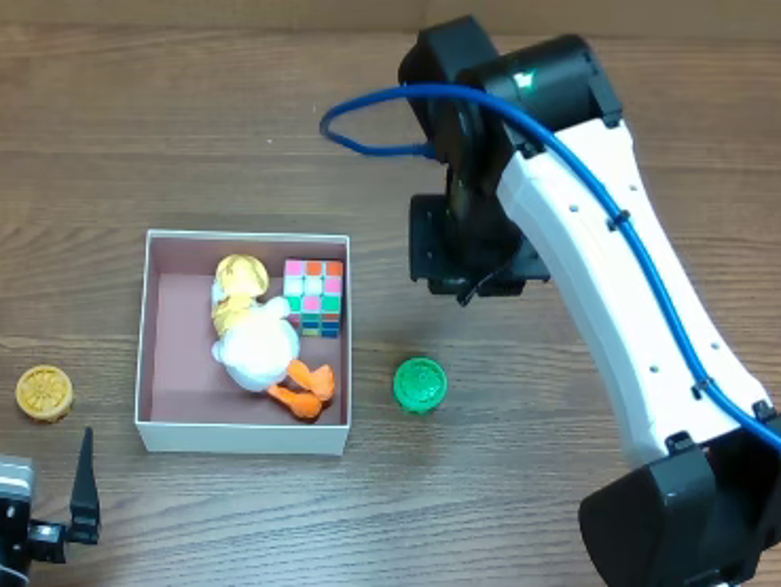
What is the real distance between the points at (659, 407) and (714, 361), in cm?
3.8
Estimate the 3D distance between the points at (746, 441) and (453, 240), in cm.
23.9
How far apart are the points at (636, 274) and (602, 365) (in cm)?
5.5
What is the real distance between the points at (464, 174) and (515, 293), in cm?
16.8
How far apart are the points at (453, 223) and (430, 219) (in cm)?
5.4
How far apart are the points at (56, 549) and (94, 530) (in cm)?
3.2
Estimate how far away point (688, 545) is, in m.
0.492
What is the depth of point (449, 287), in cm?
70.2
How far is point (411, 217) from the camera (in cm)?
70.6
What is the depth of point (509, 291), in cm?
70.7
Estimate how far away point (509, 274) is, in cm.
68.7
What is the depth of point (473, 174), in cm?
56.4
